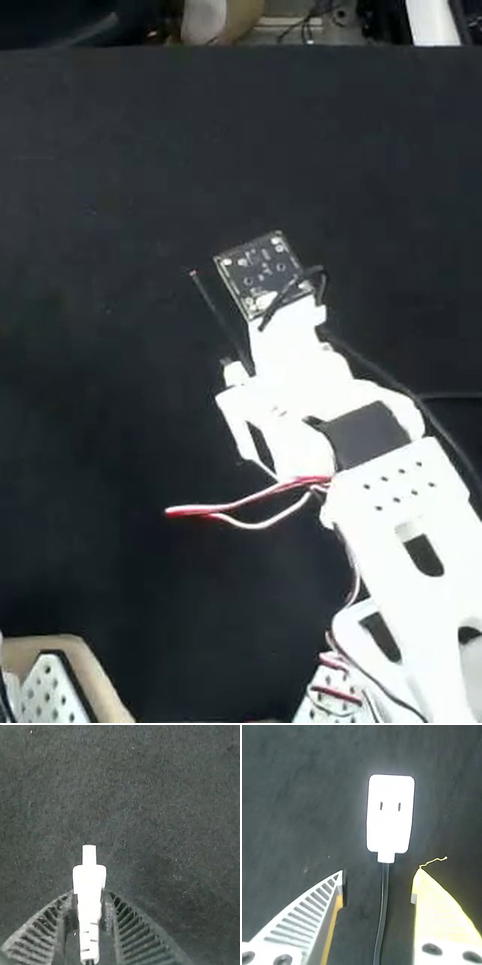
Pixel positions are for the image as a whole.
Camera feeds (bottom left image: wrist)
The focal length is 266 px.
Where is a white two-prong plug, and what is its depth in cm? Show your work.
Position in the image: (88, 879)
Edge pixels: (89, 845), (89, 960)
Size in the image = 960 − 845 = 115 px
Actual size ≈ 5.5 cm
Depth = focal length × actual size / size in the image = 266 × 5.5 / 115 = 12.7 cm
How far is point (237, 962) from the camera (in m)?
0.178
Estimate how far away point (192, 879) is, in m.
0.185
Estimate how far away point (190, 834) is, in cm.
18.8
